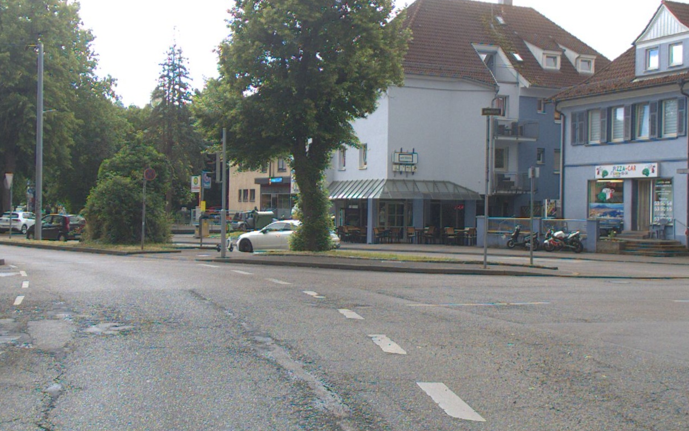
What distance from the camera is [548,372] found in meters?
8.83

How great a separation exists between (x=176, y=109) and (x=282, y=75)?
45187 millimetres

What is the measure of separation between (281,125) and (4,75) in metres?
37.1

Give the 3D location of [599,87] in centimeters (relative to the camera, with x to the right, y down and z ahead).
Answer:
(1252, -598, 4377)

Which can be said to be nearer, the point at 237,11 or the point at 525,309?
the point at 525,309

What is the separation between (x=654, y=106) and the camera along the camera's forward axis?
40.5 metres

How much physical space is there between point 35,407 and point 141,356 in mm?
2313

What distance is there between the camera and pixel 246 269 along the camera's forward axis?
23.4 m

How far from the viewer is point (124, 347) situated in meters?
9.76

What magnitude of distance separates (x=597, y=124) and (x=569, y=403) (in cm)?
3885

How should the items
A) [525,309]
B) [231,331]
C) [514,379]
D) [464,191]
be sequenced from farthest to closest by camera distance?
[464,191], [525,309], [231,331], [514,379]

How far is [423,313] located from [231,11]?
18474mm

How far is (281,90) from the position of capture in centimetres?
3027

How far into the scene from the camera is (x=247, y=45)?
27295 millimetres

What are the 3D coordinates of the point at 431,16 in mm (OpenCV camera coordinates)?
(5209, -11479, 53495)

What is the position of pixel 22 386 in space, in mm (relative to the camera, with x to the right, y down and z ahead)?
(-2818, 1426, 7683)

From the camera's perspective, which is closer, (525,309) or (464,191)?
(525,309)

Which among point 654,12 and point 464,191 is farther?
point 464,191

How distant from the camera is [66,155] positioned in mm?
68137

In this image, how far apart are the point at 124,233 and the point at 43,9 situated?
3531 centimetres

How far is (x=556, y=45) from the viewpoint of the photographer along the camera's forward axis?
56.1m

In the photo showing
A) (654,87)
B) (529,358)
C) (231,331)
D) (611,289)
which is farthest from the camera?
(654,87)

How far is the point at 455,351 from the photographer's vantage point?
9905 mm
